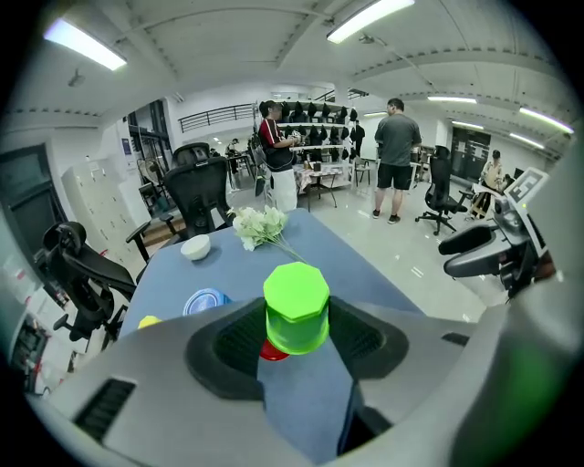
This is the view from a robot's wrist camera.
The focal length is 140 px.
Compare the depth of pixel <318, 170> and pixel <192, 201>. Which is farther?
Pixel <318, 170>.
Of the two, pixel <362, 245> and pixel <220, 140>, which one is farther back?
Pixel <220, 140>.
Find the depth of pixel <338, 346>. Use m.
0.08m.
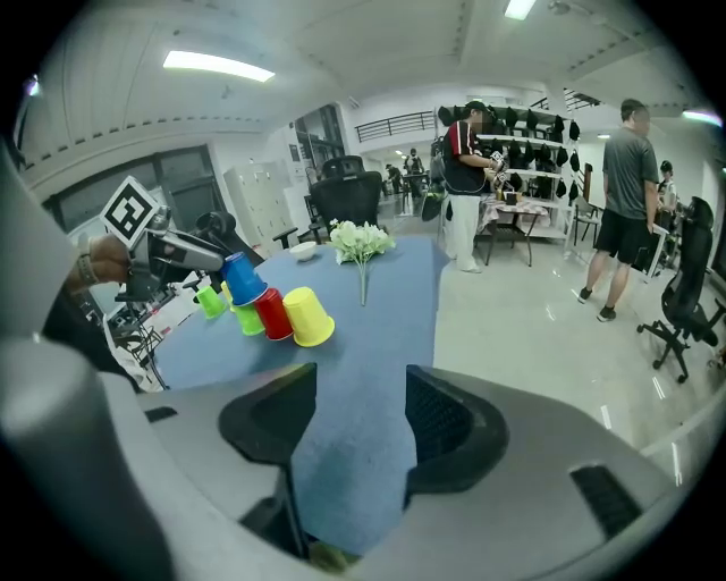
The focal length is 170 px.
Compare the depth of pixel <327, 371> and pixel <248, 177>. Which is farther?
Pixel <248, 177>.
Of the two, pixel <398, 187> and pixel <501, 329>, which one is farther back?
Pixel <398, 187>.
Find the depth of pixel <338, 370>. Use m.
0.22m.
